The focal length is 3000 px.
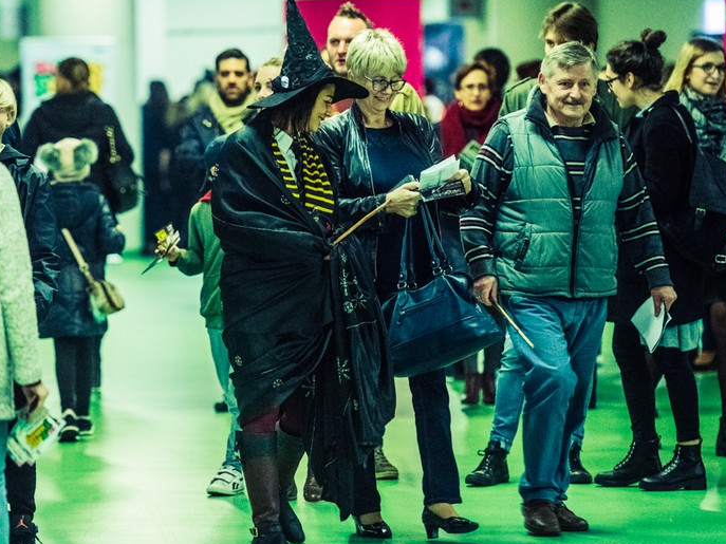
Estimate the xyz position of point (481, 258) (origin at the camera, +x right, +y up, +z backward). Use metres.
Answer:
(0.44, 0.05, -11.10)

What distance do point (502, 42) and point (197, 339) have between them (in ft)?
35.0

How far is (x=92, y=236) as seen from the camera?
15.7 meters

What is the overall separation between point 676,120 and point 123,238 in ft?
13.7

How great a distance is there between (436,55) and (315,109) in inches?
1450

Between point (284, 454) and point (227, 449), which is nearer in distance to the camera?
point (284, 454)

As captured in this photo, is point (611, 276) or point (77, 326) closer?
point (611, 276)

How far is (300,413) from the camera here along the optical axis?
1075 centimetres

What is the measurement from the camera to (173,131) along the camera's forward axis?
34.5 m

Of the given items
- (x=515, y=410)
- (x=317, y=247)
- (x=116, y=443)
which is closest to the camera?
(x=317, y=247)

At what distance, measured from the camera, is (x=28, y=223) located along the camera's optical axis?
10.2 m

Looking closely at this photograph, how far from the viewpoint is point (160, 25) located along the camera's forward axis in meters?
48.6

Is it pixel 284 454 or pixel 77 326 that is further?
pixel 77 326

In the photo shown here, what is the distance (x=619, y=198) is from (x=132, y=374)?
8.29 metres

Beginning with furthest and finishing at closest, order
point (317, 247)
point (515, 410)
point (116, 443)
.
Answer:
point (116, 443), point (515, 410), point (317, 247)

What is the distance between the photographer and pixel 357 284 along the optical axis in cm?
1043

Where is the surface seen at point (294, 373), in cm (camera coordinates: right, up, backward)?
(-24, -35, -1035)

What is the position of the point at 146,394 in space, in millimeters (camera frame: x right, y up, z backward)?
(-1285, -727, -17766)

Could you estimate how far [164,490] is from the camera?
12.9m

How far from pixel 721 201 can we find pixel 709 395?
166 inches

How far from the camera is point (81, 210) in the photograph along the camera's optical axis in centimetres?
1560

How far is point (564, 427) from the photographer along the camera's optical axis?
11.4 meters

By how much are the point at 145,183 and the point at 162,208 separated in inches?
38.3
